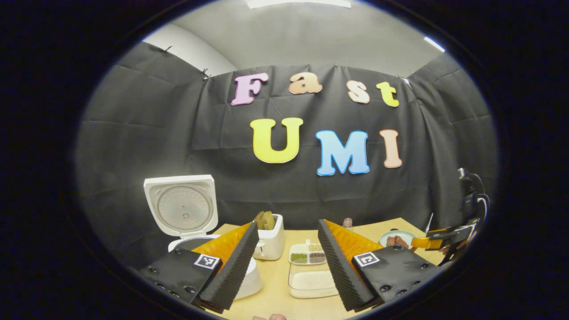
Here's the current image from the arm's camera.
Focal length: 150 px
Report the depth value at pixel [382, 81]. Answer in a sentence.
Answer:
The depth of pixel [382, 81] is 868 millimetres.
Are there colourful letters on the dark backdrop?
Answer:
Yes, colourful letters are fixed to the dark backdrop.
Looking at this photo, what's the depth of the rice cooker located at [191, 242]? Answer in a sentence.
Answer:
The range from the camera to the rice cooker located at [191, 242] is 364 millimetres.
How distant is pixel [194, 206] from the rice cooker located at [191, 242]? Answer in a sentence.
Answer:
A straight line from the rice cooker located at [191, 242] to pixel [194, 206] would be 169 millimetres long.
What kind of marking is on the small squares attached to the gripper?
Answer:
A black-and-white square marker pattern
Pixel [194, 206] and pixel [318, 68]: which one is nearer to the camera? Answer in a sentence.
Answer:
Comparing pixel [194, 206] with pixel [318, 68], the nearer to the camera is pixel [194, 206].
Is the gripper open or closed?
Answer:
Open
